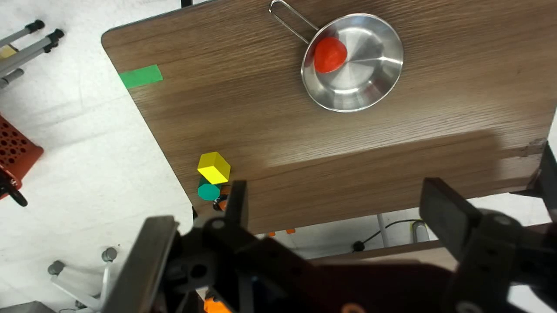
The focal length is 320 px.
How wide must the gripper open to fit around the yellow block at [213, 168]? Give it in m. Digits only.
0.04
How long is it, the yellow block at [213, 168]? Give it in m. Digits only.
0.06
